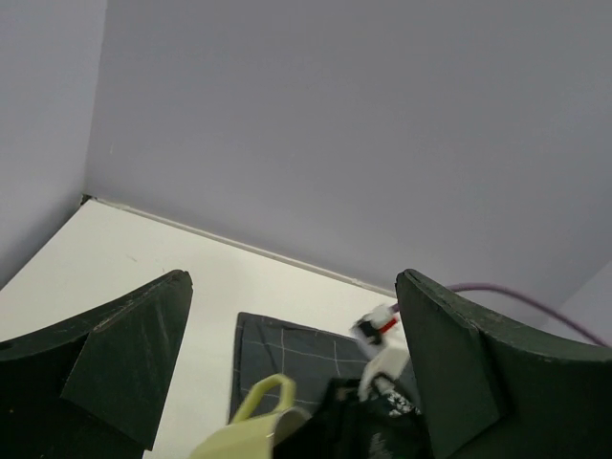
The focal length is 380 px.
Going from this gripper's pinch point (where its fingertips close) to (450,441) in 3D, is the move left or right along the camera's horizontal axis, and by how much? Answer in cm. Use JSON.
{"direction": "right", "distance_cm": 4.3}

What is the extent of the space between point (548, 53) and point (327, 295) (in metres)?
0.601

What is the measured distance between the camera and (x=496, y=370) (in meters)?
0.073

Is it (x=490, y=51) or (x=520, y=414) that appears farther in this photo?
(x=490, y=51)

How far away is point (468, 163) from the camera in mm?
750

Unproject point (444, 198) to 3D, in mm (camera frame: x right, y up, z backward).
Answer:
(287, 77, -791)

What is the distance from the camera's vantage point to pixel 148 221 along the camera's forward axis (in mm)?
743

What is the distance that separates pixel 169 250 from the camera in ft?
2.301

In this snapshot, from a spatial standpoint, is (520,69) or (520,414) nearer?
(520,414)

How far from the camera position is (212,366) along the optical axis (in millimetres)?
535

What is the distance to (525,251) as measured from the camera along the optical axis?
876 millimetres

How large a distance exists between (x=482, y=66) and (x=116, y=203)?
741 mm

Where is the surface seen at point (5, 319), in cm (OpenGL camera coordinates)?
(-37.9, -10.6, -46.3)

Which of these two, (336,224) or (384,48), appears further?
(336,224)

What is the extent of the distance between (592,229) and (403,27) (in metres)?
0.640

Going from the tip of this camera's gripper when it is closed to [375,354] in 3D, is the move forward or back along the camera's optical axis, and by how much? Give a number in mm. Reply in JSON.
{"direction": "forward", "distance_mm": 173}

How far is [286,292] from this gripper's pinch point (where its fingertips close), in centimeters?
60.1

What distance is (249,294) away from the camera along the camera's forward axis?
0.692m

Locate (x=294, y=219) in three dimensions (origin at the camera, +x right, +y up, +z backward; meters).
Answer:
(-0.031, 0.033, -0.803)

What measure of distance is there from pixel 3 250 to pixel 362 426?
54.5cm

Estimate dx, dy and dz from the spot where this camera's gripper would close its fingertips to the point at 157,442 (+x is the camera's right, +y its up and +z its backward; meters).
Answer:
(-0.167, -0.220, -0.273)

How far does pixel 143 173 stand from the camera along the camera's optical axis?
28.86 inches

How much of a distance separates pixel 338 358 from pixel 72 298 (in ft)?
1.393

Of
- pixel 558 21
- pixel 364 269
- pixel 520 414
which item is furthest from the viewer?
pixel 364 269

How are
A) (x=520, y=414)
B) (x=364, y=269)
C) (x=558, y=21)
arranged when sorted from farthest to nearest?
(x=364, y=269) > (x=558, y=21) > (x=520, y=414)

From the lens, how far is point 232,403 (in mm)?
501

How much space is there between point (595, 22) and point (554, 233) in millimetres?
431
